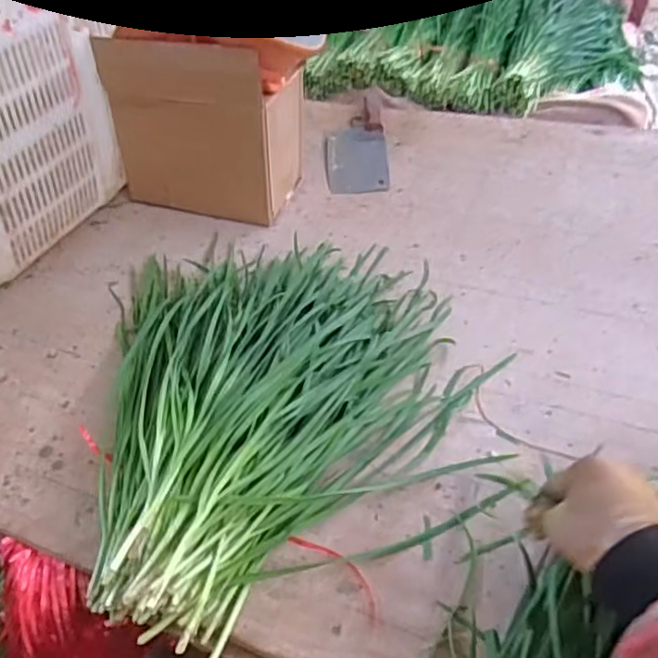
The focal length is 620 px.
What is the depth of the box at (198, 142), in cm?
82.8
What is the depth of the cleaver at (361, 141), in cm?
95.5
